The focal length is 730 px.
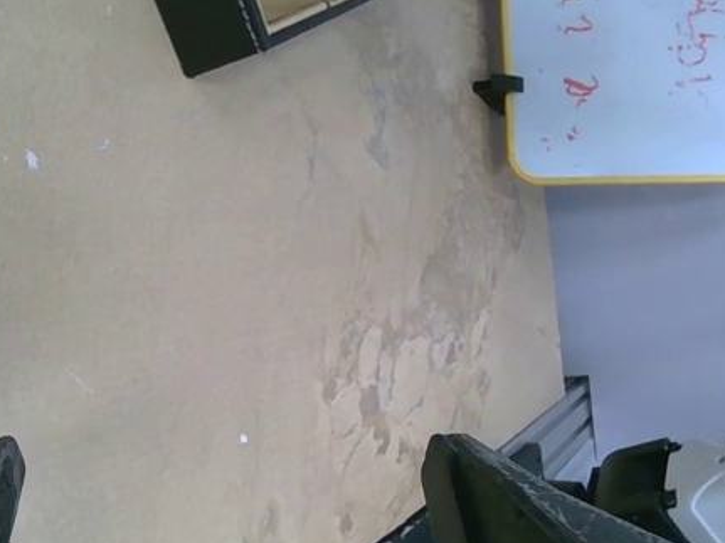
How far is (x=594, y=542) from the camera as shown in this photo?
3.63 inches

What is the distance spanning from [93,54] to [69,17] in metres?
0.016

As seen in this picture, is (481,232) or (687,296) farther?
(687,296)

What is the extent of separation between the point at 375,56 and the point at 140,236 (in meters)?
0.259

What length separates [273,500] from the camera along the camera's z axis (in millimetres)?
363

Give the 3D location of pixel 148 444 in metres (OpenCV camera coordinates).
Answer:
(-0.091, 0.073, 0.294)

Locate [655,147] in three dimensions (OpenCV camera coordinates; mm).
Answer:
(249, -105, 665)

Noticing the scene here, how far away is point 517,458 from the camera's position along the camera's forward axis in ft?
2.105

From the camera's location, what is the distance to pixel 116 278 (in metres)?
0.290

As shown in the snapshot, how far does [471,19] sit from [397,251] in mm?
266

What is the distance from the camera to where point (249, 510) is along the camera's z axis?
346mm

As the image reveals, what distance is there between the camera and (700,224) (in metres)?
0.770

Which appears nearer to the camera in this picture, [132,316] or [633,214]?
[132,316]

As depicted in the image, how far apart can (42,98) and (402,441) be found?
1.047 feet

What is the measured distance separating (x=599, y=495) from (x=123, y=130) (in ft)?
1.365

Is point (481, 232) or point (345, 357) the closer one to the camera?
point (345, 357)

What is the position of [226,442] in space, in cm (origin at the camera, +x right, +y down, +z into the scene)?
(-6.5, 8.2, 33.7)

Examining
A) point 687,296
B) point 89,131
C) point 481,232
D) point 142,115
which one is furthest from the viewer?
point 687,296

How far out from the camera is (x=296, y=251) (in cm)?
40.2

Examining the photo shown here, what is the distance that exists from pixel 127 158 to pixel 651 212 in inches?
24.78

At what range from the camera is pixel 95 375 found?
275mm

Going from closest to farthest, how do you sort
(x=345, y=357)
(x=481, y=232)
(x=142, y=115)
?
(x=142, y=115) → (x=345, y=357) → (x=481, y=232)

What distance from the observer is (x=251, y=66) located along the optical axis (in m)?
0.383
